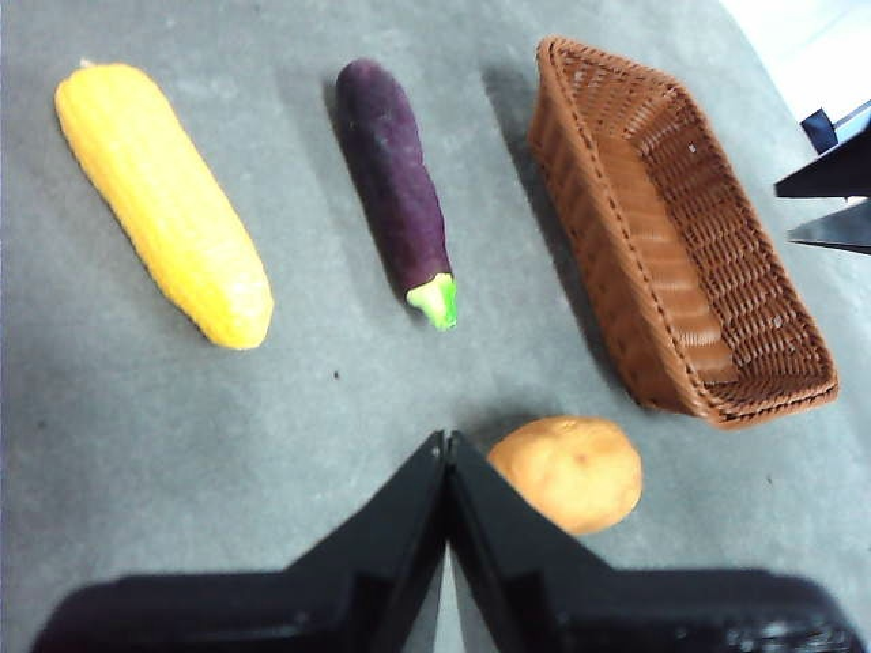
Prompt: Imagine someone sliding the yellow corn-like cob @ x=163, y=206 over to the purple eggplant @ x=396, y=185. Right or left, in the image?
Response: right

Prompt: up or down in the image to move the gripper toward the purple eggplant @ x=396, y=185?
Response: up

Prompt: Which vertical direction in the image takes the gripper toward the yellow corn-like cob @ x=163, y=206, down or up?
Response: up

